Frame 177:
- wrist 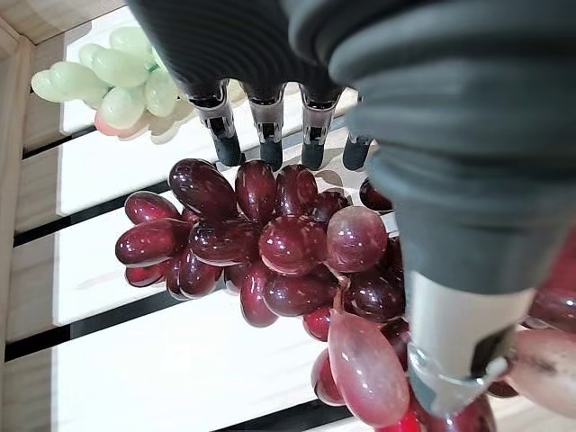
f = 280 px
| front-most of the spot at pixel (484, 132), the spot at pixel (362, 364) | the spot at pixel (484, 132) |
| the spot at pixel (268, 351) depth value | 14.8 centimeters |
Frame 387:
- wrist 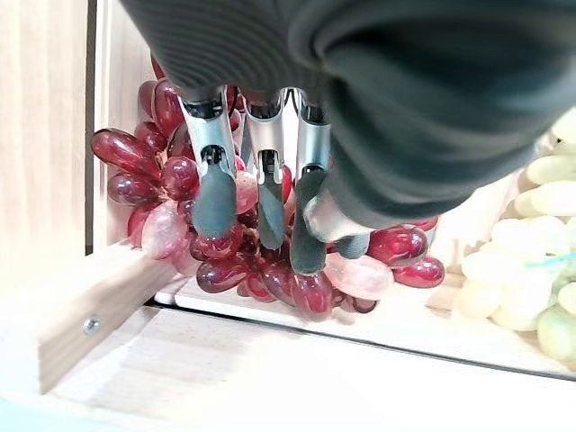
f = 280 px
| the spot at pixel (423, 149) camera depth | 5.3 centimeters |
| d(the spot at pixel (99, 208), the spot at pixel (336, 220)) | 13.5 centimeters |
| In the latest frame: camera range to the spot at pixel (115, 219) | 16.2 centimeters |
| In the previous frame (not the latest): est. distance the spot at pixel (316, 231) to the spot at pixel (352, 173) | 8.5 centimeters |
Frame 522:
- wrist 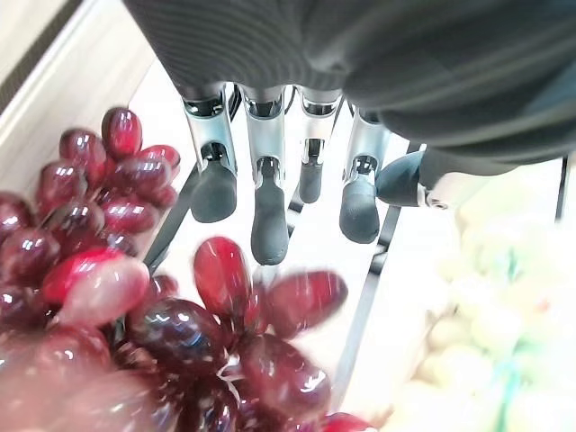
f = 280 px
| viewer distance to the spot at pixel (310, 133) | 13.9 centimeters |
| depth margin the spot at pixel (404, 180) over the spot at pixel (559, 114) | 6.4 centimeters |
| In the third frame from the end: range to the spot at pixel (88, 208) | 20.3 centimeters |
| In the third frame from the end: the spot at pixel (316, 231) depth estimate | 10.2 centimeters |
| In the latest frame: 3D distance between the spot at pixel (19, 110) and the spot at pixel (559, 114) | 18.6 centimeters |
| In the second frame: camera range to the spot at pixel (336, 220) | 8.6 centimeters |
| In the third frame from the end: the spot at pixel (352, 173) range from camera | 17.3 centimeters |
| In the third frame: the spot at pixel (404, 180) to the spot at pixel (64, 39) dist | 16.6 centimeters |
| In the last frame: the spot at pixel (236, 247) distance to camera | 12.9 centimeters |
